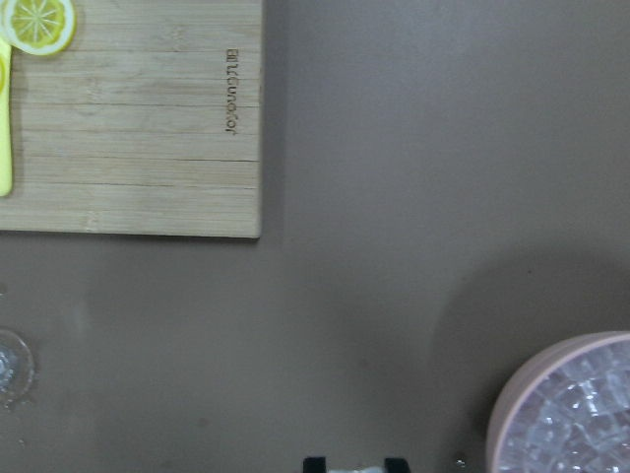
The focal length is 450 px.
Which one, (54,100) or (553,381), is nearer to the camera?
(553,381)

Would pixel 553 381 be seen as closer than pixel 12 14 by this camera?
Yes

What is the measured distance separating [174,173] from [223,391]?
195 mm

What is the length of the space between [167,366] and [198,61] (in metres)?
0.265

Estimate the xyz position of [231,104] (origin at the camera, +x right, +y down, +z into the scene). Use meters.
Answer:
(-0.070, -0.108, 0.379)

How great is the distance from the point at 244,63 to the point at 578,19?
277 millimetres

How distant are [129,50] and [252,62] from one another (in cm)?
10.6

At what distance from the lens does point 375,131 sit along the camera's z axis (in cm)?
38.7

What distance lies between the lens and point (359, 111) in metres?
0.387

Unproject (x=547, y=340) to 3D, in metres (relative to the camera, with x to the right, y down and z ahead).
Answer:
(0.194, 0.088, 0.380)

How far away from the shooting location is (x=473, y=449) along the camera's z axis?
387 mm

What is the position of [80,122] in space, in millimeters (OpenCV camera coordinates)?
(-202, -96, 389)

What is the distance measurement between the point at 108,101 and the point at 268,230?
0.174 meters

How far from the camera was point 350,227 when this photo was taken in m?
0.391

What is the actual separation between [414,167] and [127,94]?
9.88 inches

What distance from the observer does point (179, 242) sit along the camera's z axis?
0.402 metres

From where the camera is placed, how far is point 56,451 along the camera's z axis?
0.416 metres

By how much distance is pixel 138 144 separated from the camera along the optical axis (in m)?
0.386

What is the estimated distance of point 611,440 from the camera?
327mm

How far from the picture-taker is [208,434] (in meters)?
0.405
